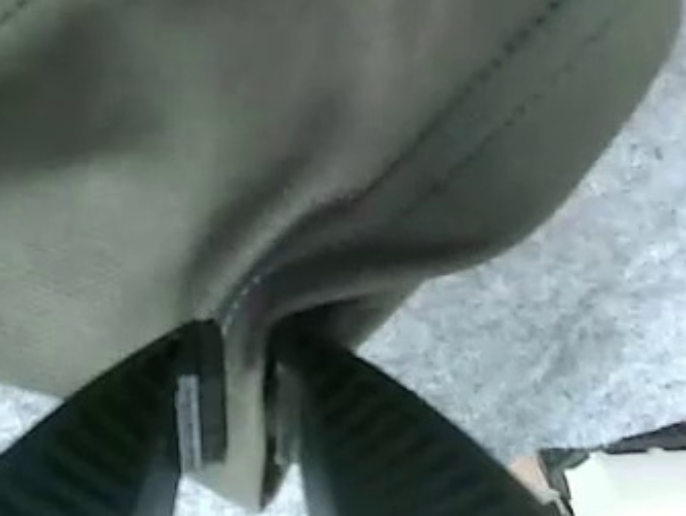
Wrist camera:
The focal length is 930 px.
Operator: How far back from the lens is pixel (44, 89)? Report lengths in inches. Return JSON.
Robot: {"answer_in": 4.5}
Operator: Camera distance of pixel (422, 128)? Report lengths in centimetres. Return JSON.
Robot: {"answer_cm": 13.8}
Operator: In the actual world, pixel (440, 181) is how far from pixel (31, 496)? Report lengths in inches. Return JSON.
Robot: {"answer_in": 3.0}
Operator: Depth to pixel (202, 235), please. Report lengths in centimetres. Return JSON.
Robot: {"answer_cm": 13.5}
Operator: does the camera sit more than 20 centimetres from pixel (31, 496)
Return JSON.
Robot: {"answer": false}
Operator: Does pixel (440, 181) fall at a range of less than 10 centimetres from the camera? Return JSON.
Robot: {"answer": false}
